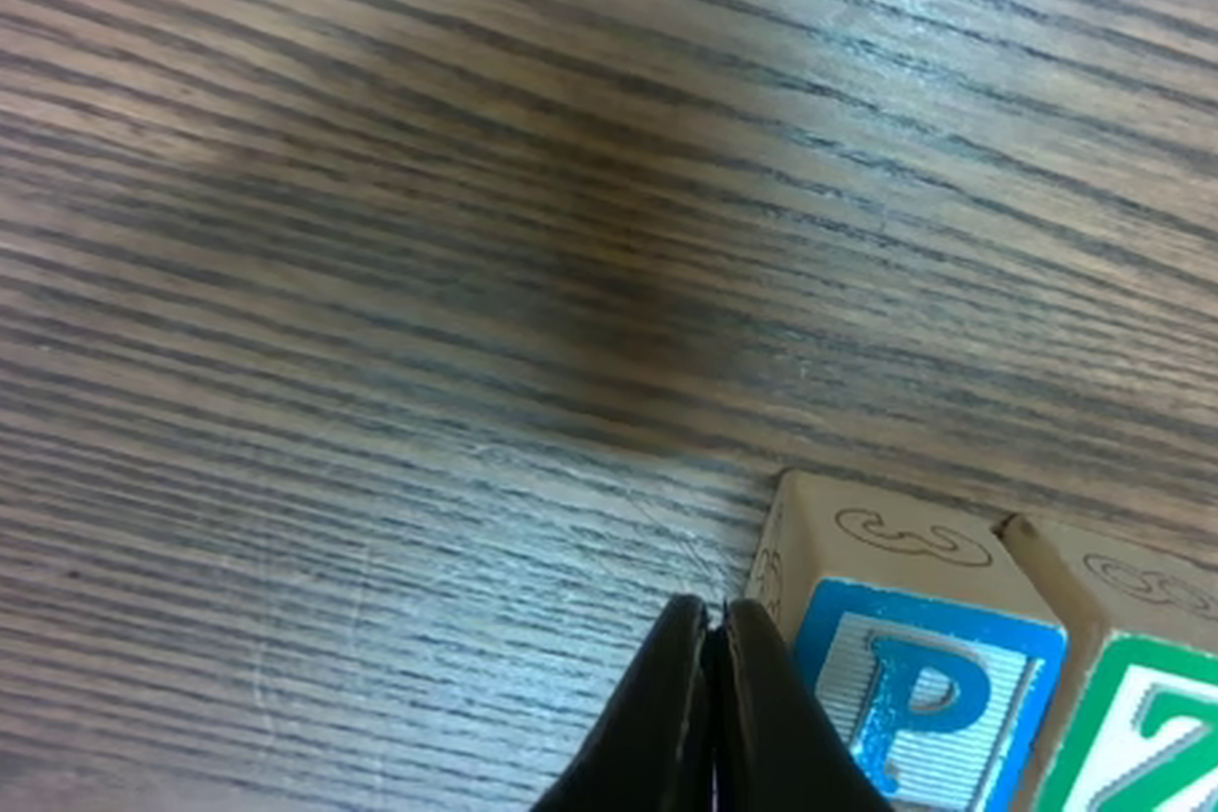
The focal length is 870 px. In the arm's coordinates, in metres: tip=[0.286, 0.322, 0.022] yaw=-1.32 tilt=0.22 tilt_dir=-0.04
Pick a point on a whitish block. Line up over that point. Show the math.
Whitish block: at (922, 634)
Going straight down, the gripper lands at: (698, 530)
Gap right in the image ~ 0.022 m
Gap up in the image ~ 0.003 m
Image right, in the arm's axes = (cos(yaw), sin(yaw)) = (cos(-1.32), sin(-1.32)) = (0.248, -0.969)
Image up, in the arm's axes = (-sin(yaw), cos(yaw)) = (0.969, 0.248)
Move = gap right * image right + gap up * image up = 0.022 * (0.248, -0.969) + 0.003 * (0.969, 0.248) = (0.008, -0.021) m
New position = tip + move = (0.286, 0.322) + (0.008, -0.021) = (0.294, 0.301) m
Distance to move = sqrt(0.008**2 + (-0.021)**2) = 0.022 m
Lined up before moving (within 0.02 m)? 0.022 >= 0.02, so no
